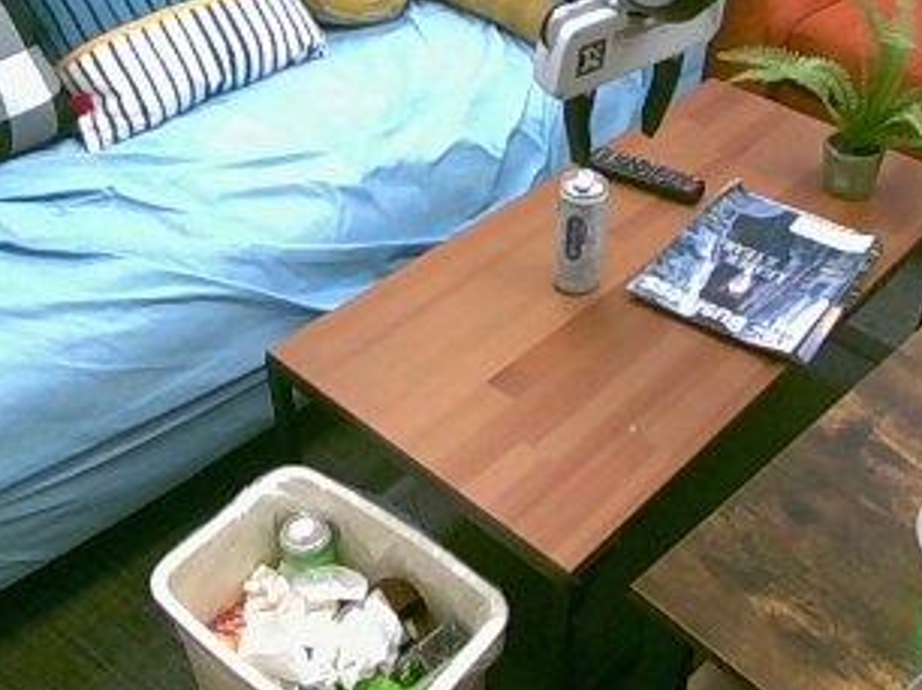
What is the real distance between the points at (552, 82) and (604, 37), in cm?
5.9
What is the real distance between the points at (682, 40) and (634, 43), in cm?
6.4
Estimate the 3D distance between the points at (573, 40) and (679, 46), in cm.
14.0
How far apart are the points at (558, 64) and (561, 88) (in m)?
0.025
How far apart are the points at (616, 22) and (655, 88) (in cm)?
13.3
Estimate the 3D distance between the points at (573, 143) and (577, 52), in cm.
12.7
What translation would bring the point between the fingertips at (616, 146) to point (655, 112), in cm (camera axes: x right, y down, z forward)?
3.7, -3.2, -0.2
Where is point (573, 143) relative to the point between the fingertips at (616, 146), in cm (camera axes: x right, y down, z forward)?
-4.3, -0.1, -3.6
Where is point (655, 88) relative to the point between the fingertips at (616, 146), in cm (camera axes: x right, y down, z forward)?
3.6, -5.3, -1.6
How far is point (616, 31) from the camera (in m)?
1.031
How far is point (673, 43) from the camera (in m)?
1.086
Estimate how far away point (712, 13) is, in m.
1.097
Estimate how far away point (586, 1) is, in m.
1.002
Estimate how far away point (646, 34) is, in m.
1.055
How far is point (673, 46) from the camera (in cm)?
108.9
